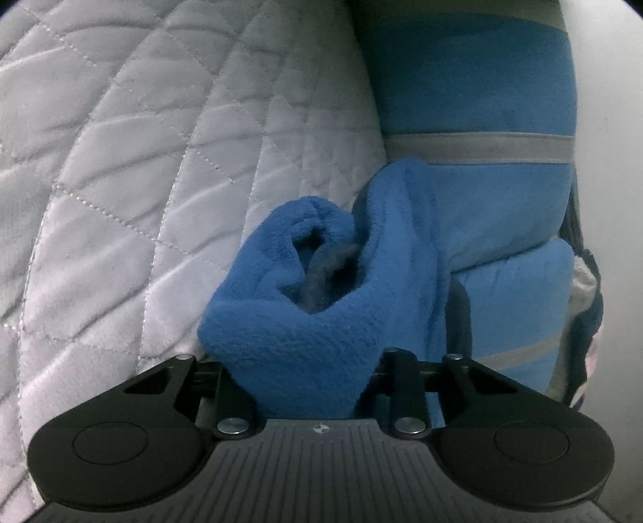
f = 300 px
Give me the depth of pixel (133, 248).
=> 9.0 cm
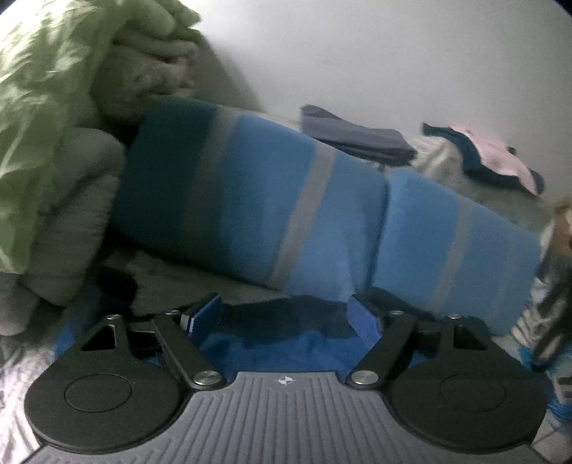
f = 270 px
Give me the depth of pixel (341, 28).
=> 60.4 cm
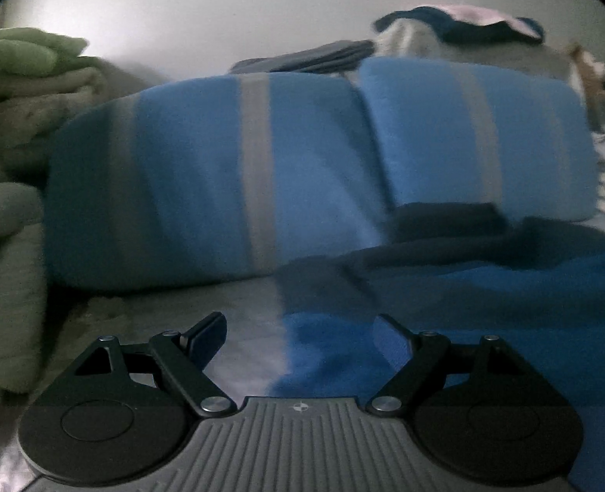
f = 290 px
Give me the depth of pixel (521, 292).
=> 23.2 cm
